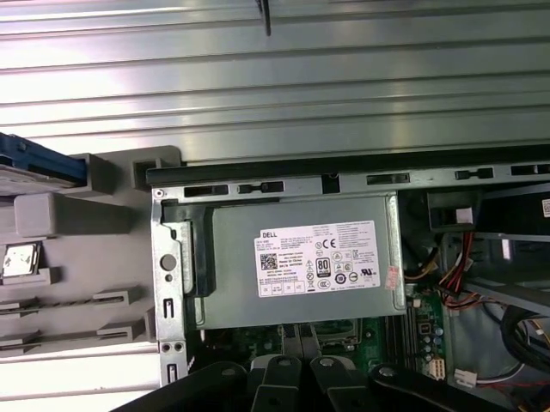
Let me know the depth of the small chip at 20,262.
A: 163 millimetres
B: 352 millimetres
C: 240 millimetres
B
What distance separates the surface at 185,108 from the camera?
A: 184 millimetres
B: 378 millimetres
B
Judging from the image, how far is the small chip at 20,262 from the disk at 33,166?
A: 151 millimetres
B: 229 millimetres
C: 99 millimetres
D: 348 millimetres
A
I'm trying to tell which is farther from the camera, the surface at 41,388 or the disk at 33,166.
A: the disk at 33,166
B: the surface at 41,388
B
Find the depth of the grey holder at 87,214.
A: 417 millimetres
B: 275 millimetres
B
Compute the depth of the surface at 26,276 in camera coordinates.
A: 164 millimetres
B: 351 millimetres
B
